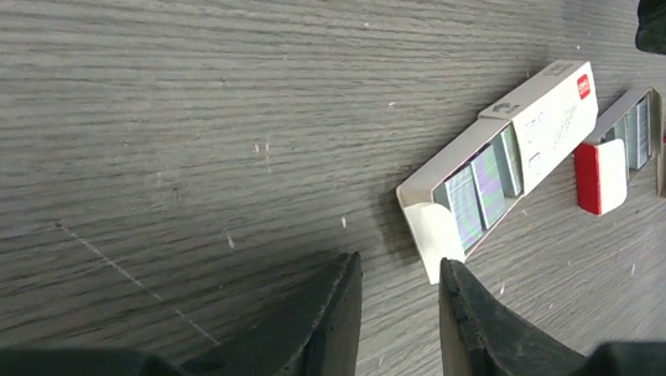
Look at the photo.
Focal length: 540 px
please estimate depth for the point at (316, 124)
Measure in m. Roughly 0.138 metres from the viewpoint.
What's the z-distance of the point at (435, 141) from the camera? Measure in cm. It's 17.0 centimetres away.
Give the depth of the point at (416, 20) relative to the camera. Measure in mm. Close to 157 millimetres.
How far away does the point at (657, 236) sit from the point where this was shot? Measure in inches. Close to 13.3 inches.
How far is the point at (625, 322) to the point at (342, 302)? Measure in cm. Just about 28.5 centimetres.
